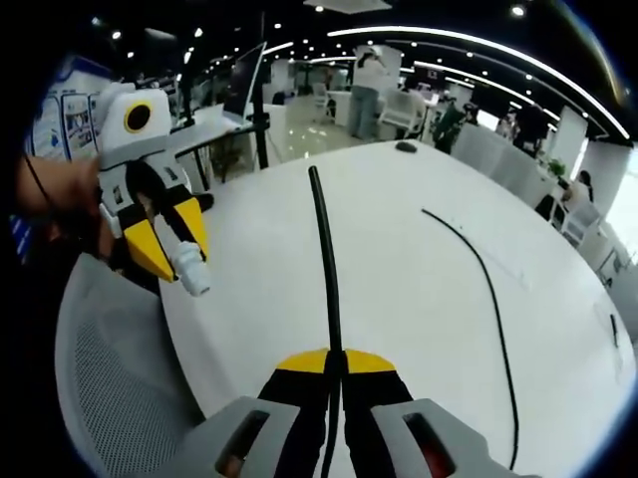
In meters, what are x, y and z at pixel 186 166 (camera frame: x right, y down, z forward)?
(-1.082, -0.626, 1.275)

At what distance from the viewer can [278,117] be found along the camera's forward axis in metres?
1.709

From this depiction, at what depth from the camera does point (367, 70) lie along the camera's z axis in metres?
2.562

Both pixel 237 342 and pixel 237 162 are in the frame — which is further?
pixel 237 162

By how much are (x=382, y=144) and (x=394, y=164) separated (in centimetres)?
23.5

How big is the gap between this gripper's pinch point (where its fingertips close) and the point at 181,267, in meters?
0.106

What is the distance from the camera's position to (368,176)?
0.576 metres

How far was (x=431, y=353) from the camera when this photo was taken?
0.773ft

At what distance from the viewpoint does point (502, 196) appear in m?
0.626

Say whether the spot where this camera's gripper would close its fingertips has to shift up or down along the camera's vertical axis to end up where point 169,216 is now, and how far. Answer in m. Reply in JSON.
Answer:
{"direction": "up", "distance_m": 0.086}

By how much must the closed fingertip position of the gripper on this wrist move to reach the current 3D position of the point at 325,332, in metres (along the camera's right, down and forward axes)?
(-0.007, 0.047, 0.132)

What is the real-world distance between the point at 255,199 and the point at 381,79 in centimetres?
365.4

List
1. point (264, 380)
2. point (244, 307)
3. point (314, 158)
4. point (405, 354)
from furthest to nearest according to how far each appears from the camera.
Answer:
point (314, 158) → point (244, 307) → point (405, 354) → point (264, 380)

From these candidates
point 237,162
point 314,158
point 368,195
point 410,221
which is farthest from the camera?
point 237,162

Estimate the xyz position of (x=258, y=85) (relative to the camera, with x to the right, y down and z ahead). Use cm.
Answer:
(-21.0, -49.6, 47.6)

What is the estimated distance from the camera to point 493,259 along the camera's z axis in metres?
0.367

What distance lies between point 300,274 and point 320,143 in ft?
10.258

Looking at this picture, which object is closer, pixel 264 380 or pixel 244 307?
pixel 264 380

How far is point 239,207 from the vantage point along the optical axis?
1.450 feet

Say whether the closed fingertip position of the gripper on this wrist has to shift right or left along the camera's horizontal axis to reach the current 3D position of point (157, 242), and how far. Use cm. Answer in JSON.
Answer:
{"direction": "left", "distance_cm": 11.3}

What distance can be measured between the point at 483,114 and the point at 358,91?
2090 millimetres

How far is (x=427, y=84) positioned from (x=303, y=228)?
3.571 metres

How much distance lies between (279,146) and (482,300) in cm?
215.0

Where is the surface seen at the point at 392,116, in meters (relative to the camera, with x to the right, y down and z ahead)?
(0.893, -1.824, 2.407)

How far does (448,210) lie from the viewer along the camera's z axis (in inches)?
19.11

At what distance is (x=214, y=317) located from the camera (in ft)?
0.846
